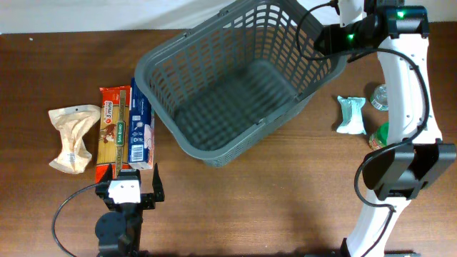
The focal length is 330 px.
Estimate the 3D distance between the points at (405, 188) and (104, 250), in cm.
52.5
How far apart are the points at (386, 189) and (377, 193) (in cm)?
2.1
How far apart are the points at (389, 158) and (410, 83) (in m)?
0.122
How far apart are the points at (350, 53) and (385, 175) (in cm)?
31.6
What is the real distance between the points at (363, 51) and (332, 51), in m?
0.079
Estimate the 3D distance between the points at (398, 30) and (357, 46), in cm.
13.7
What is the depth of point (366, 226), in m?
0.617
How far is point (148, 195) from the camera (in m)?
0.698
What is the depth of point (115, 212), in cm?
60.5
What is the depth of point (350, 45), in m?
0.676
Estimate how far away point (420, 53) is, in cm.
51.4
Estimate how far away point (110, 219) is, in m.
0.597
